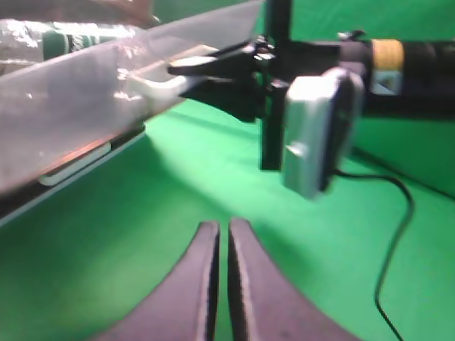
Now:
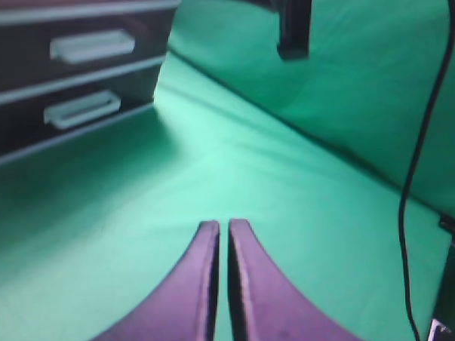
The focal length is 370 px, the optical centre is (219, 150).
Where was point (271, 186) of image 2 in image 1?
[282, 204]
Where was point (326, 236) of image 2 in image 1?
[348, 250]
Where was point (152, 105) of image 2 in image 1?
[144, 133]
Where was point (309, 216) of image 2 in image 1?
[327, 230]
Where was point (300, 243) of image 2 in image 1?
[324, 264]
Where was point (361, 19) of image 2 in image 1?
[353, 14]
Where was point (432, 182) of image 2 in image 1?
[446, 171]
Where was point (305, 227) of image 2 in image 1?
[326, 244]
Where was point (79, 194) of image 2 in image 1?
[83, 254]
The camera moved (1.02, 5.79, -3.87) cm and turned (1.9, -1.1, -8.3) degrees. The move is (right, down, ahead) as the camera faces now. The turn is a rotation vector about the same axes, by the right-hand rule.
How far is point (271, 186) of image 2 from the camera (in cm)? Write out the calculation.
Same point in image 1: (282, 204)
Lens distortion: small
Corrected for the turn = (282, 204) rotated by (-1.9, 1.1, 8.3) degrees = (280, 226)
Disparity in y = 226 - 186 = 40 px
Pixels from centre = 226 - 150 = 76 px
Depth = (focal length * move down - pixels from centre * move ahead) / disparity = (370 * 5.79 - 76 * (-3.87)) / 40 = (2142.3 - (-294.12)) / 40 = 2436.42 / 40 = 60.9 cm
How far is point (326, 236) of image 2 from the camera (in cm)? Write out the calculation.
Same point in image 1: (348, 250)
Lens distortion: small
Corrected for the turn = (348, 250) rotated by (-1.9, 1.1, 8.3) degrees = (340, 282)
Disparity in y = 282 - 236 = 46 px
Pixels from centre = 282 - 150 = 132 px
Depth = (focal length * move down - pixels from centre * move ahead) / disparity = (370 * 5.79 - 132 * (-3.87)) / 46 = (2142.3 - (-510.84)) / 46 = 2653.14 / 46 = 57.7 cm
